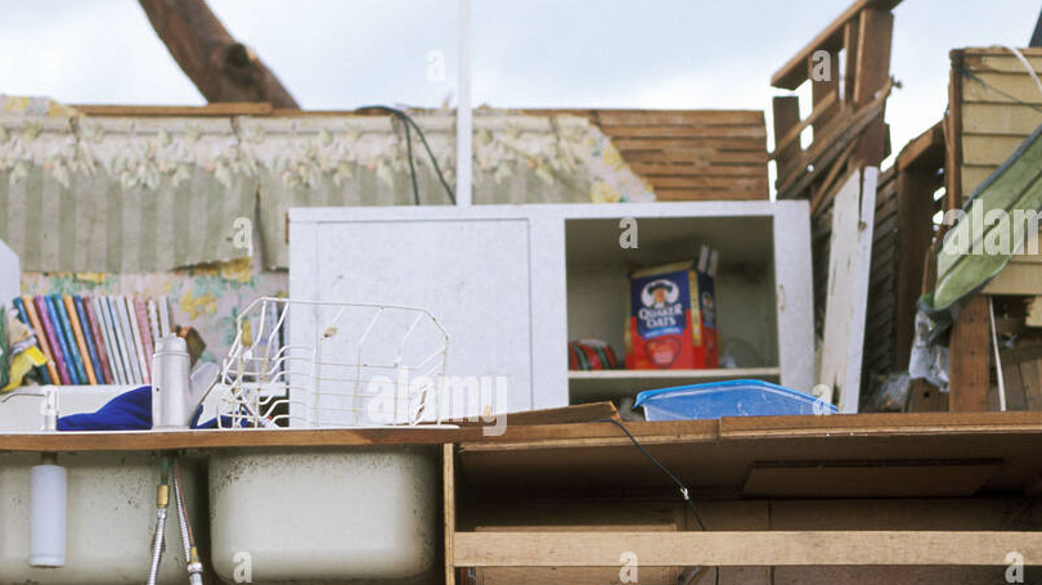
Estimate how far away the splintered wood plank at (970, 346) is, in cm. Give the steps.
Endpoints: (970, 298), (970, 411)
Real size ≈ 37.0 cm
Size in pixels = 411 - 298 = 113 px
Focal length ≈ 1680 px
Distance = focal length × real size / size in pixels = 1680 × 37.0 / 113 = 550.1 cm
